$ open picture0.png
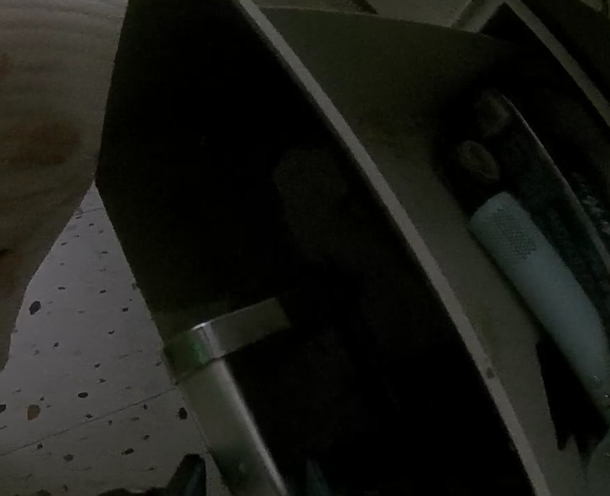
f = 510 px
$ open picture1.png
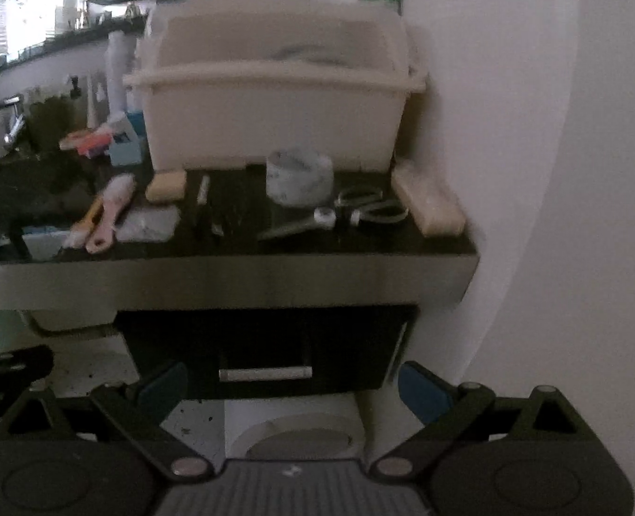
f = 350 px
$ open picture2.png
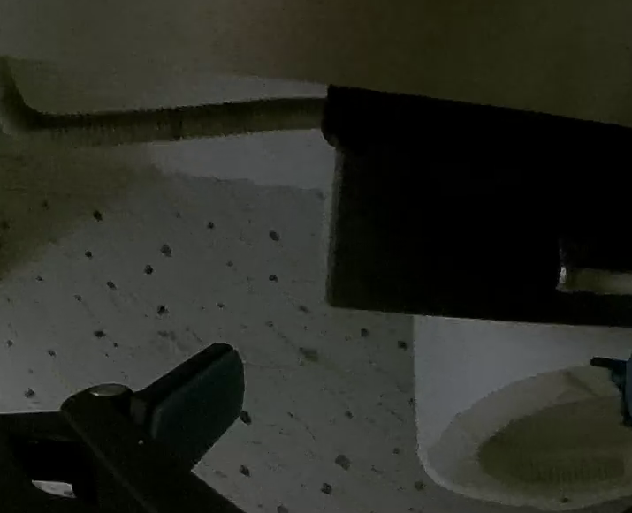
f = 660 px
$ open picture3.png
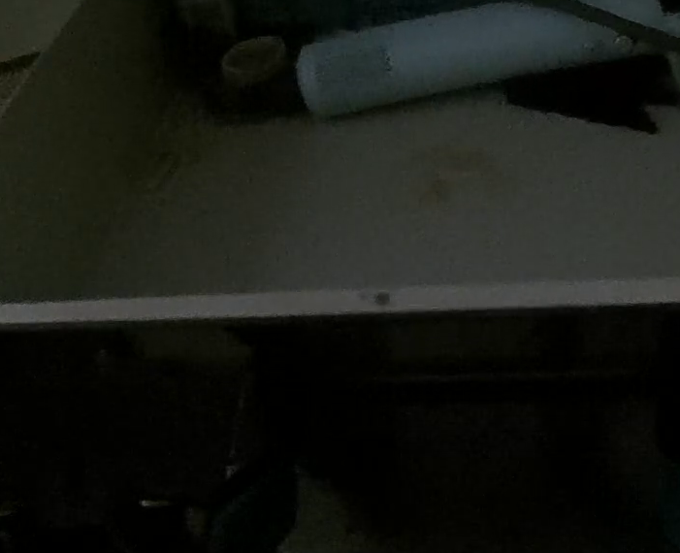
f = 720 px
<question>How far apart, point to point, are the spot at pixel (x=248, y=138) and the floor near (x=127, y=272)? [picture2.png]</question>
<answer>27.5 centimeters or so.</answer>
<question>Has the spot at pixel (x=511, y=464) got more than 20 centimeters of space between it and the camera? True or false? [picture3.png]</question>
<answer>false</answer>
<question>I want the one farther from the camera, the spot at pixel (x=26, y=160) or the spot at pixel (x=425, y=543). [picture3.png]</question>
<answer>My answer is the spot at pixel (x=26, y=160).</answer>
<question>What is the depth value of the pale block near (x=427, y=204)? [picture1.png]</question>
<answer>40.0 centimeters or so.</answer>
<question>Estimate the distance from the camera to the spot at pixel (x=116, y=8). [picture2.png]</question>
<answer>I'd estimate 21.4 centimeters.</answer>
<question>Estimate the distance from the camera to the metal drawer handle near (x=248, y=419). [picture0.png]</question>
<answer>10.9 centimeters from the camera.</answer>
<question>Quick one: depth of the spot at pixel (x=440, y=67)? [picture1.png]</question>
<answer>Around 42.2 centimeters.</answer>
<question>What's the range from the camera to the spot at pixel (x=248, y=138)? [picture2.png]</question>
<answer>Close to 99.8 centimeters.</answer>
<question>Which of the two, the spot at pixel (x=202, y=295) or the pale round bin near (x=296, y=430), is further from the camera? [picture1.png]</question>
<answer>The pale round bin near (x=296, y=430), by depth.</answer>
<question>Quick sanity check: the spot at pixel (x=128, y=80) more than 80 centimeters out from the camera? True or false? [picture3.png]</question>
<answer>false</answer>
